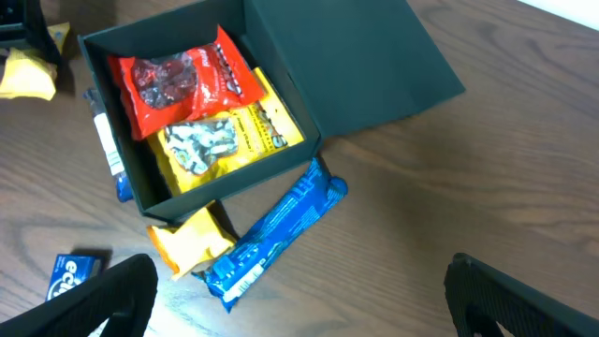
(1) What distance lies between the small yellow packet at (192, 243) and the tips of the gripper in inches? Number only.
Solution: 9.4
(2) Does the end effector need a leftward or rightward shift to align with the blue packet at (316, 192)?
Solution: right
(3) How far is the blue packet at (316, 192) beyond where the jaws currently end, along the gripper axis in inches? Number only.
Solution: 8.1
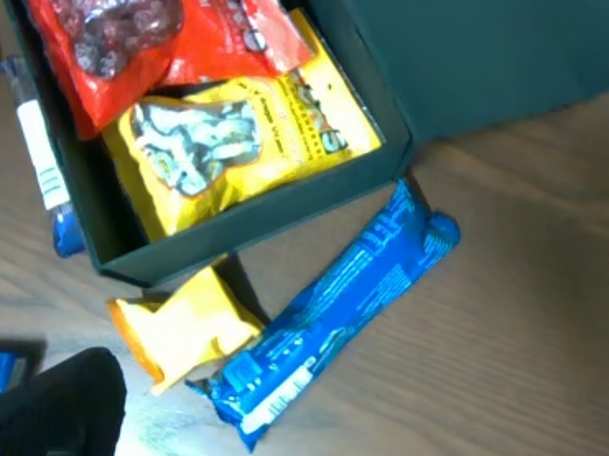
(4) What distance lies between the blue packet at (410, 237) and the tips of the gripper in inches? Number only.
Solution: 8.8
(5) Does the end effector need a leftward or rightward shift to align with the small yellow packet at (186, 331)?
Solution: left
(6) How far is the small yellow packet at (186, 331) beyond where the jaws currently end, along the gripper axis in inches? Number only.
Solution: 6.8
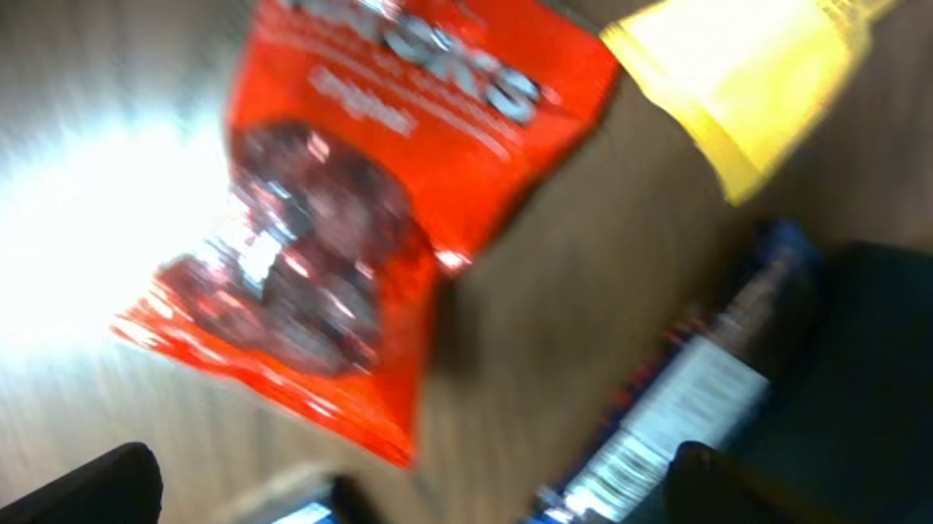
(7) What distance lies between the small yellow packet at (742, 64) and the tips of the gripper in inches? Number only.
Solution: 5.9
